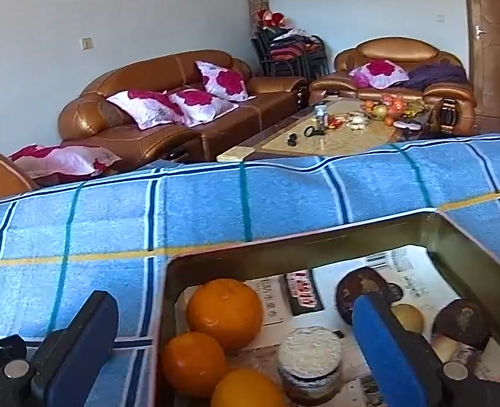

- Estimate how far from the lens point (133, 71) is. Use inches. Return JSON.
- {"estimate_in": 97.4}
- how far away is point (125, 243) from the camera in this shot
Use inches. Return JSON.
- {"estimate_in": 11.0}
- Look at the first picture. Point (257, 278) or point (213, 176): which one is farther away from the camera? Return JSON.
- {"estimate": "point (213, 176)"}
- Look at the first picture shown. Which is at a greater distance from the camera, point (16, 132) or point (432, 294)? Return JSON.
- {"estimate": "point (16, 132)"}
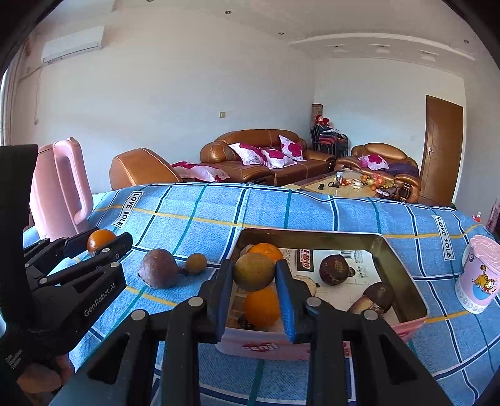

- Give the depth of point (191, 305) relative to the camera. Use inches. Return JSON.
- {"estimate_in": 2.9}
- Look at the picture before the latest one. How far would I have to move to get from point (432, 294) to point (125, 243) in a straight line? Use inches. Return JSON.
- {"estimate_in": 9.5}
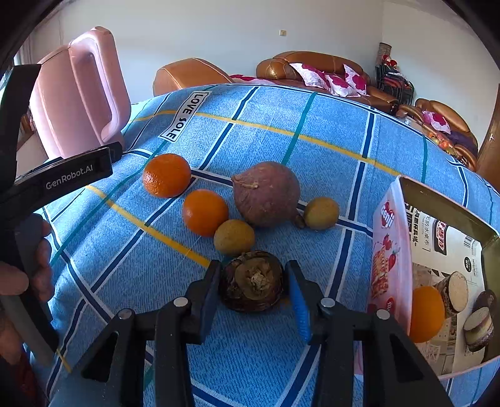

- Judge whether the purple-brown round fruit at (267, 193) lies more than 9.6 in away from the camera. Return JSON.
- {"estimate": false}
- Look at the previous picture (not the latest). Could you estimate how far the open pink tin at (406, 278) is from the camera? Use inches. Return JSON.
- {"estimate_in": 5.9}
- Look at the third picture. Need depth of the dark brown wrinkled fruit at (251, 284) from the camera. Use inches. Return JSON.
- {"estimate_in": 3.9}
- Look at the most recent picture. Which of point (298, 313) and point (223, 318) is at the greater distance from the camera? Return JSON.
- {"estimate": "point (223, 318)"}
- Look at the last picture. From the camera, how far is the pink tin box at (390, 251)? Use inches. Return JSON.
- {"estimate_in": 3.9}
